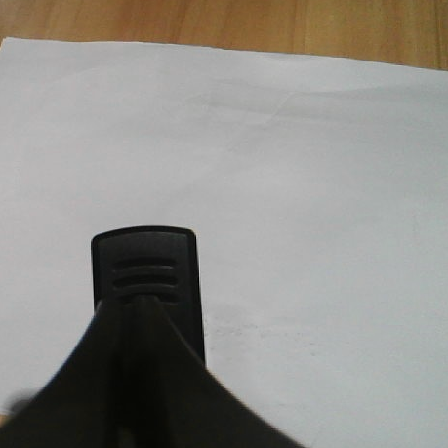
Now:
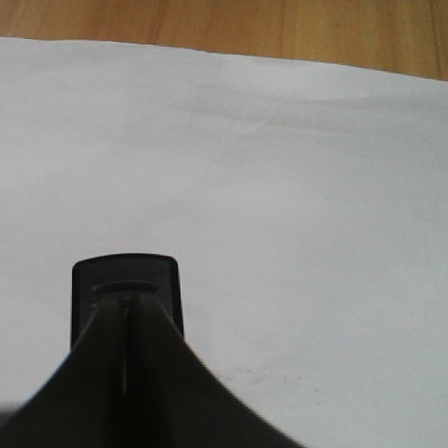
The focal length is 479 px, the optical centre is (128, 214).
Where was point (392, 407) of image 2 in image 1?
[378, 359]
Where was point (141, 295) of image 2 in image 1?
moved
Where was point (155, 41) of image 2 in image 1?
[176, 40]
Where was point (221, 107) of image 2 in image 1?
[235, 100]
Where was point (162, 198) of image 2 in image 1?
[182, 183]
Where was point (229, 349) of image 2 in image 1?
[239, 311]
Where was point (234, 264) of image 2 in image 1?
[245, 239]
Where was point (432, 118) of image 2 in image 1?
[430, 106]
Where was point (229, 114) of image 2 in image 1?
[243, 106]
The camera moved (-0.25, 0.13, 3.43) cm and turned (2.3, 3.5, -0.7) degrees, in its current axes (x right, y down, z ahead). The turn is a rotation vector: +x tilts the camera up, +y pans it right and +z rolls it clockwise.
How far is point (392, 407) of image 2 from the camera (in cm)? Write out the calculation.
Same point in image 1: (378, 359)
Lens distortion: small
With the camera's turn undone = (378, 359) rotated by (-2.3, -3.5, 0.7) degrees = (343, 378)
Shift in x = 343 − 392 = -49 px
Pixels from centre = 343 − 128 = 215 px
Depth = (focal length × move right − pixels from centre × move ahead) ÷ shift = (479 × (-0.25) − 215 × 3.43) ÷ (-49) = (-119.75 − 737.45) ÷ (-49) = -857.2 ÷ (-49) = 17.5 cm
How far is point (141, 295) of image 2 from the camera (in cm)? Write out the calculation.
Same point in image 1: it moved, so can't triangulate
Depth ≈ 11.9 cm
